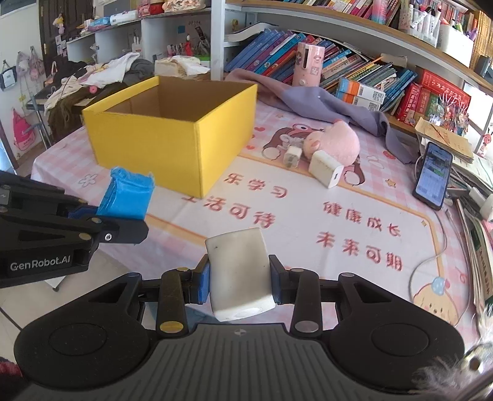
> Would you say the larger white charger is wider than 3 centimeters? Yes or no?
yes
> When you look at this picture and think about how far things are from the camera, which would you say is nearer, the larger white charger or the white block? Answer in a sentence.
Between the larger white charger and the white block, the one closer to the camera is the white block.
